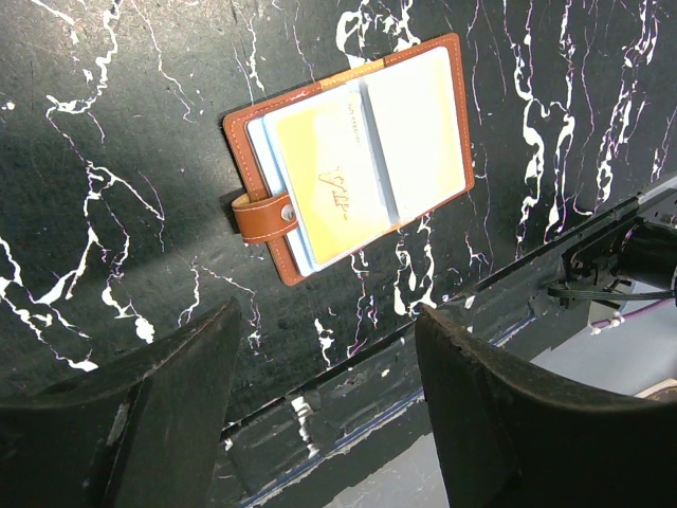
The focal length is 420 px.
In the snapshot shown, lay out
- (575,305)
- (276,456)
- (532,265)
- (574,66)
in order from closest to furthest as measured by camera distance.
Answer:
(276,456)
(574,66)
(532,265)
(575,305)

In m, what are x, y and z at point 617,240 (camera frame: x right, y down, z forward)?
(0.299, -0.017, 0.428)

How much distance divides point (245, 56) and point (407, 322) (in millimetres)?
215

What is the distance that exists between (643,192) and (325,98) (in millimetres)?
408

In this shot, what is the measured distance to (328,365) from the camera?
0.29 metres

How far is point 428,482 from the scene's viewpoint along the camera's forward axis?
41.2 cm

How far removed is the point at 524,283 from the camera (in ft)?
1.26

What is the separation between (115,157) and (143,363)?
13.3 cm

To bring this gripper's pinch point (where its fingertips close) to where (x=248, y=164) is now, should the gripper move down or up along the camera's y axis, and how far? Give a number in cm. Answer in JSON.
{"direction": "up", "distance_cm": 6.6}

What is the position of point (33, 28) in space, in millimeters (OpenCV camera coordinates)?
(-116, -89, 160)

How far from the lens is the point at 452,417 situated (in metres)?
0.10

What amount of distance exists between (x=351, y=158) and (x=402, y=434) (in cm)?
25.0

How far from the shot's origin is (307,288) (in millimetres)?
263

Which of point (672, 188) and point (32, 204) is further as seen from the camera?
point (672, 188)

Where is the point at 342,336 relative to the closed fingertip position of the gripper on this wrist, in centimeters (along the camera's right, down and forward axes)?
(1.0, 3.6, 14.2)

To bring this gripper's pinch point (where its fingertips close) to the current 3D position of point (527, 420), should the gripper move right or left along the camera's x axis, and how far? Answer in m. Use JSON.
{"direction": "right", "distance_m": 0.032}

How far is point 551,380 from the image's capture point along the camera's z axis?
0.263 ft

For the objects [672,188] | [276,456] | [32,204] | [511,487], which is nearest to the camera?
[511,487]

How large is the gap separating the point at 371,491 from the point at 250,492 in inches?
4.90

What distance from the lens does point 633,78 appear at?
1.203 feet

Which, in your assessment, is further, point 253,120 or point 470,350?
point 253,120

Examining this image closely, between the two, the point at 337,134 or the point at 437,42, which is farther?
the point at 437,42

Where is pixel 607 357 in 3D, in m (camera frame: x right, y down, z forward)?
(0.359, 0.130, 0.531)

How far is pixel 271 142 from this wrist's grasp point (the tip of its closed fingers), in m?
0.10

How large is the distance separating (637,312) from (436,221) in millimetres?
379

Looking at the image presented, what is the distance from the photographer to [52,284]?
0.626 feet

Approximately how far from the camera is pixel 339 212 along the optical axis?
242mm
